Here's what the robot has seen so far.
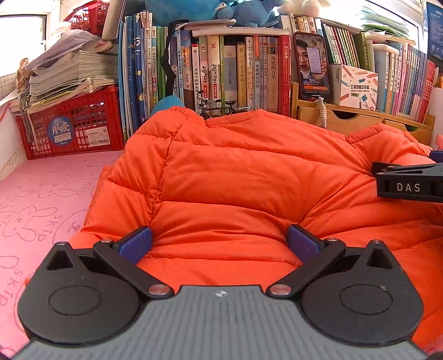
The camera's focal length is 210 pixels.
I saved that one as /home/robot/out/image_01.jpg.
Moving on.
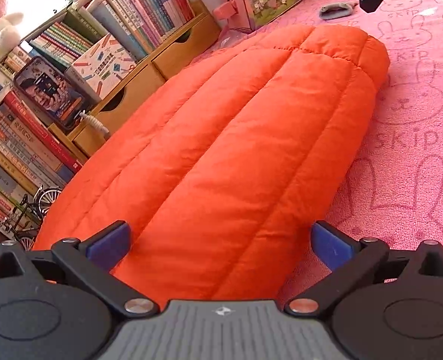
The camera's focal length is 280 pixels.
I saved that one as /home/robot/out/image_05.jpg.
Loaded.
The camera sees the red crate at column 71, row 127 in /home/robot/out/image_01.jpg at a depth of 382 mm.
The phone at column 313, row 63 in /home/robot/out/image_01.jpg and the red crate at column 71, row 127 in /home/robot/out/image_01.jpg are 565 mm apart.
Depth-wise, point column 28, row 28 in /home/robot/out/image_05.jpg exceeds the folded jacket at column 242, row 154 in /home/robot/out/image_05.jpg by 252 mm.
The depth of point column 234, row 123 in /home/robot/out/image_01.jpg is 193 mm.
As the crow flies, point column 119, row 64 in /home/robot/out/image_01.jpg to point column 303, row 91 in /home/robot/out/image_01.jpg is 382 mm.
